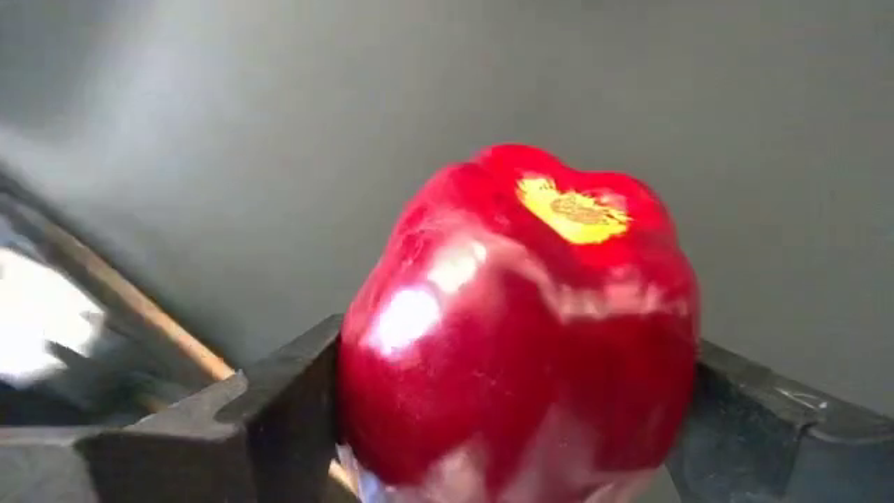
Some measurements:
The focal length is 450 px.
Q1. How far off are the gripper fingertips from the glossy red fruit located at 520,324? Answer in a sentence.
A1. The glossy red fruit located at 520,324 sits 4.7 centimeters from the gripper's fingertips.

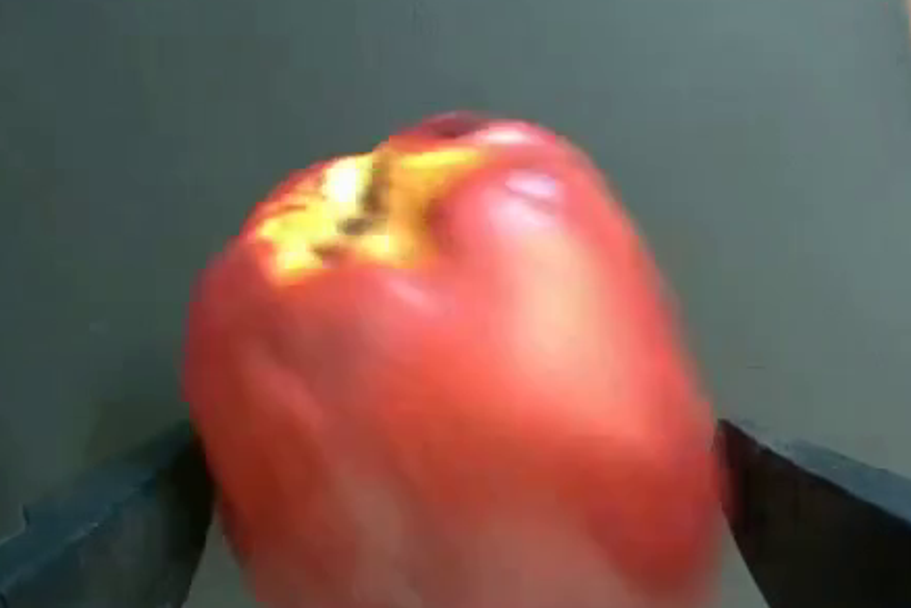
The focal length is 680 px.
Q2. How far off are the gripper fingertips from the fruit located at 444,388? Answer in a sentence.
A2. The fruit located at 444,388 sits 3.7 centimeters from the gripper's fingertips.

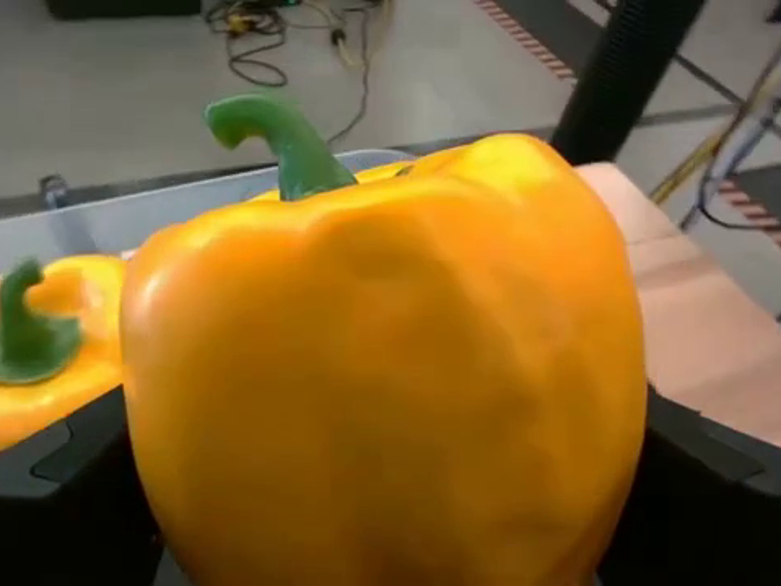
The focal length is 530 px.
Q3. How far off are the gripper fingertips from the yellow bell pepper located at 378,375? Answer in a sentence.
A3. The yellow bell pepper located at 378,375 sits 5.0 centimeters from the gripper's fingertips.

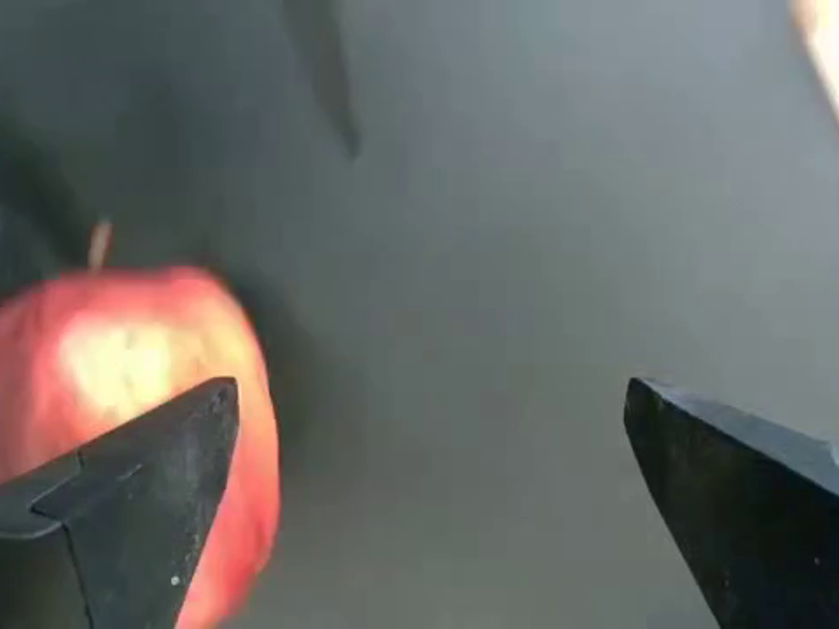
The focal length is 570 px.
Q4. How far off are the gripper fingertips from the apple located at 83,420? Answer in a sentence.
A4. The apple located at 83,420 sits 6.7 centimeters from the gripper's fingertips.

